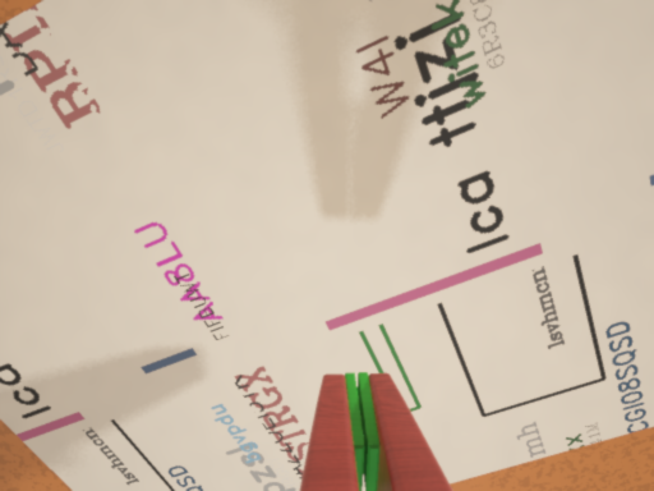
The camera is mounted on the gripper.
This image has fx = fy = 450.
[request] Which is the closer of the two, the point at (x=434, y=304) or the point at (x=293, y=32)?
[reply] point at (x=293, y=32)
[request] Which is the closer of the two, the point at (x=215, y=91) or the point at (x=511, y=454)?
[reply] point at (x=215, y=91)
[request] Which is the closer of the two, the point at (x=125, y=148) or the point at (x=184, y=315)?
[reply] point at (x=125, y=148)
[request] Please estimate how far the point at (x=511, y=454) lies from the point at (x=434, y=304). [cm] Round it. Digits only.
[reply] 8
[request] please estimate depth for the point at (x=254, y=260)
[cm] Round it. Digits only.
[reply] 14
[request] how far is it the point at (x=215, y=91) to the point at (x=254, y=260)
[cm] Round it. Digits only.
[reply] 5
